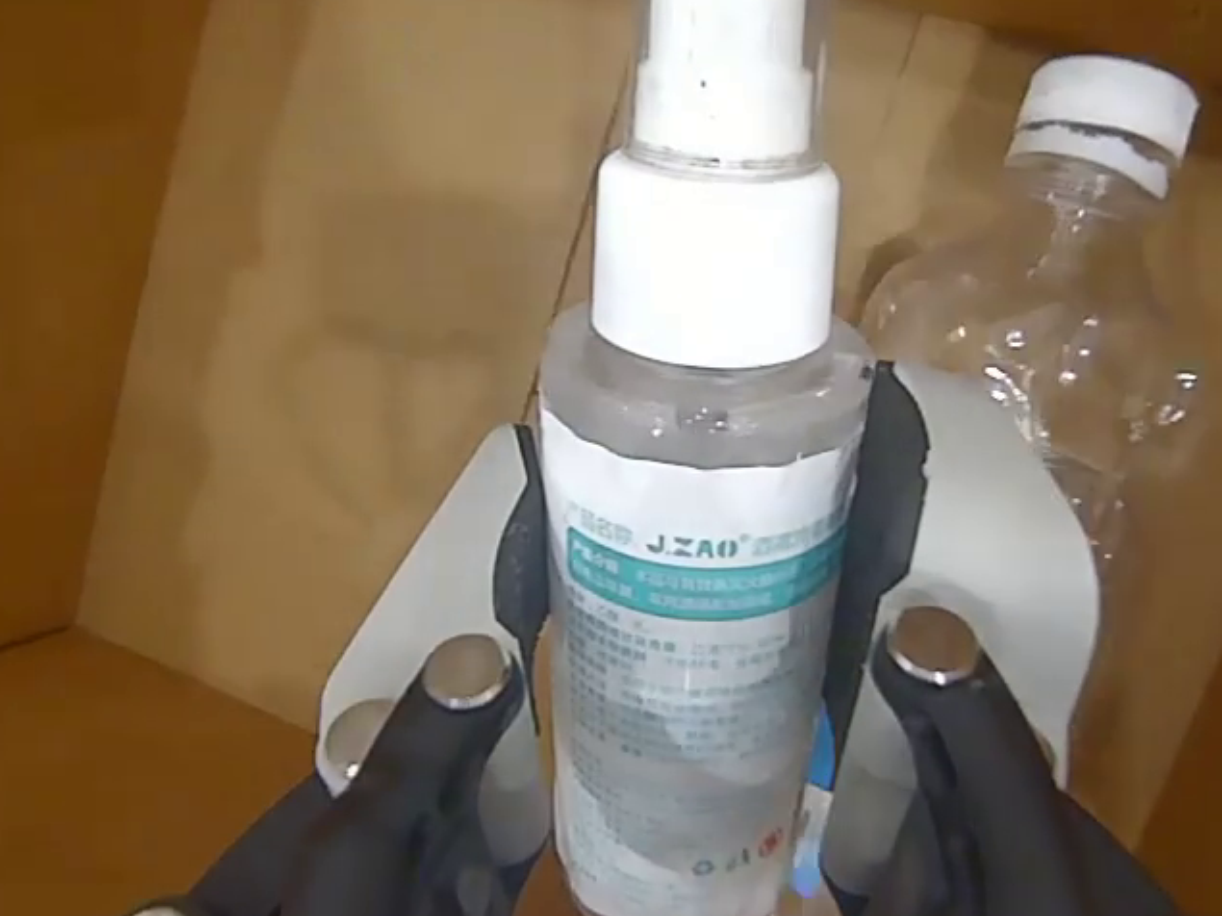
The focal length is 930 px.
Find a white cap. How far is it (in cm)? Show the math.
Location: (1105, 112)
Endpoints: (1024, 97), (1188, 140)
Span in the image = √((1188 - 1024)² + (140 - 97)²) = 170 px
True span ≈ 2.9 cm
Distance from the camera = focal length · true span / span in the image = 930 · 2.9 / 170 = 15.9 cm
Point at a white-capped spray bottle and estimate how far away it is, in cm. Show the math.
Location: (705, 395)
Endpoints: (542, 375), (861, 426)
Span in the image = √((861 - 542)² + (426 - 375)²) = 323 px
True span ≈ 3.4 cm
Distance from the camera = focal length · true span / span in the image = 930 · 3.4 / 323 = 9.8 cm
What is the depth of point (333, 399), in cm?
24.0
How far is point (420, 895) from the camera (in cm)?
7.0
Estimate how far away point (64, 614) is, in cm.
25.8
